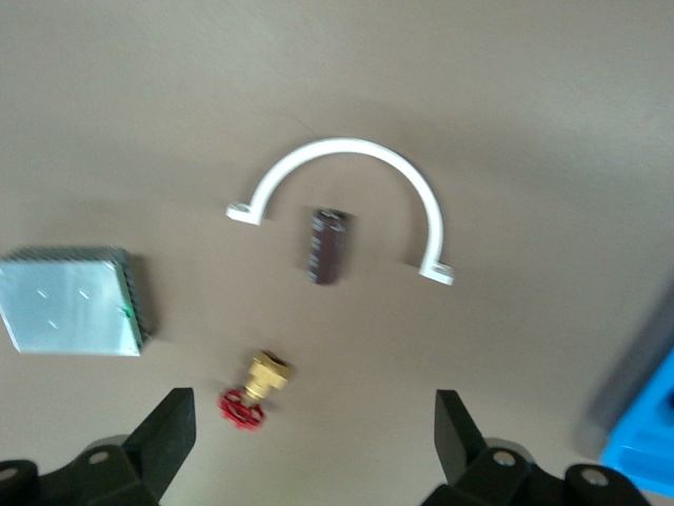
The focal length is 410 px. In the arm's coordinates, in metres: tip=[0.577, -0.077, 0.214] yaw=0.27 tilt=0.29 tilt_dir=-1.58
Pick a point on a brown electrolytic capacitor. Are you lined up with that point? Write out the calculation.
Brown electrolytic capacitor: at (328, 245)
Spot straight below the gripper: (347, 239)
Gap right in the image: about -0.015 m
Gap up in the image: about 0.003 m
Image right, in the arm's axes = (cos(yaw), sin(yaw)) = (cos(0.27), sin(0.27)) = (0.964, 0.267)
Image up, in the arm's axes = (-sin(yaw), cos(yaw)) = (-0.267, 0.964)
Move = gap right * image right + gap up * image up = -0.015 * (0.964, 0.267) + 0.003 * (-0.267, 0.964) = (-0.015, -0.001) m
Target = tip + move = (0.577, -0.077) + (-0.015, -0.001) = (0.562, -0.078) m
Length of the move = sqrt((-0.015)^2 + (-0.001)^2) = 0.015 m
Lined up (within 0.02 m)? 0.015 < 0.02, so yes
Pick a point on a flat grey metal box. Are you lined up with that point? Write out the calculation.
Flat grey metal box: at (72, 302)
Spot straight below the gripper: (347, 239)
Gap right in the image: about -0.255 m
Gap up in the image: about -0.050 m
Image right, in the arm's axes = (cos(yaw), sin(yaw)) = (cos(0.27), sin(0.27)) = (0.964, 0.267)
Image up, in the arm's axes = (-sin(yaw), cos(yaw)) = (-0.267, 0.964)
Move = gap right * image right + gap up * image up = -0.255 * (0.964, 0.267) + (-0.050) * (-0.267, 0.964) = (-0.232, -0.116) m
Target = tip + move = (0.577, -0.077) + (-0.232, -0.116) = (0.345, -0.193) m
Length of the move = sqrt((-0.232)^2 + (-0.116)^2) = 0.259 m
Lined up (within 0.02 m)? 0.259 >= 0.02, so no
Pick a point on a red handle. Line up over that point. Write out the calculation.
Red handle: at (242, 411)
Spot straight below the gripper: (347, 239)
Gap right in the image: about -0.110 m
Gap up in the image: about -0.179 m
Image right, in the arm's axes = (cos(yaw), sin(yaw)) = (cos(0.27), sin(0.27)) = (0.964, 0.267)
Image up, in the arm's axes = (-sin(yaw), cos(yaw)) = (-0.267, 0.964)
Move = gap right * image right + gap up * image up = -0.110 * (0.964, 0.267) + (-0.179) * (-0.267, 0.964) = (-0.058, -0.202) m
Target = tip + move = (0.577, -0.077) + (-0.058, -0.202) = (0.519, -0.279) m
Length of the move = sqrt((-0.058)^2 + (-0.202)^2) = 0.210 m
Lined up before moving (within 0.02 m)? 0.210 >= 0.02, so no
